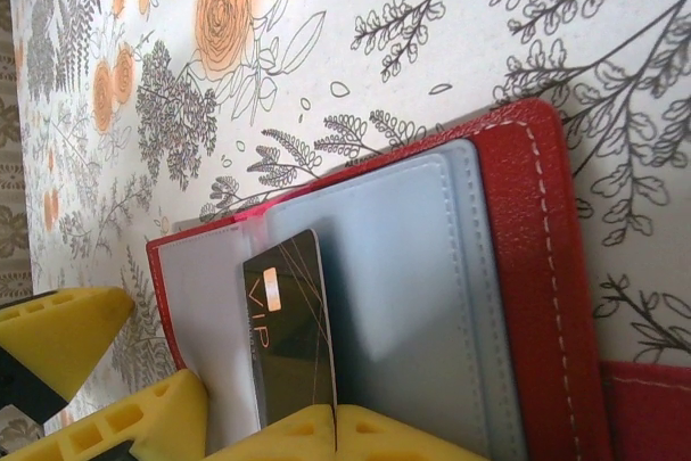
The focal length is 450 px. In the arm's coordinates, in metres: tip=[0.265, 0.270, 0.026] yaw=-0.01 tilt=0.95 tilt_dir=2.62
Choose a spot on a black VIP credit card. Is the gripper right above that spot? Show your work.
Black VIP credit card: at (285, 280)
Going straight down, the gripper lands at: (382, 410)
Error right in the picture ≈ -0.019 m
Error up in the picture ≈ 0.030 m
Picture right, in the arm's axes = (cos(yaw), sin(yaw)) = (cos(-0.01), sin(-0.01)) = (1.000, -0.010)
Picture up, in the arm's axes = (-sin(yaw), cos(yaw)) = (0.010, 1.000)
Move = error right · picture right + error up · picture up = -0.019 · (1.000, -0.010) + 0.030 · (0.010, 1.000) = (-0.019, 0.030) m
New position = tip + move = (0.265, 0.270) + (-0.019, 0.030) = (0.246, 0.300) m
Length of the move = √((-0.019)² + 0.030²) = 0.036 m
Lined up (within 0.02 m)? 0.036 ≥ 0.02, so no
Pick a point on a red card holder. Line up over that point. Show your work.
Red card holder: at (517, 139)
Going straight down, the gripper lands at: (382, 410)
Error right in the picture ≈ 0.035 m
Error up in the picture ≈ 0.054 m
Picture right, in the arm's axes = (cos(yaw), sin(yaw)) = (cos(-0.01), sin(-0.01)) = (1.000, -0.010)
Picture up, in the arm's axes = (-sin(yaw), cos(yaw)) = (0.010, 1.000)
Move = error right · picture right + error up · picture up = 0.035 · (1.000, -0.010) + 0.054 · (0.010, 1.000) = (0.036, 0.054) m
New position = tip + move = (0.265, 0.270) + (0.036, 0.054) = (0.301, 0.324) m
Length of the move = √(0.036² + 0.054²) = 0.065 m
Already lined up (within 0.02 m)? 0.065 ≥ 0.02, so no
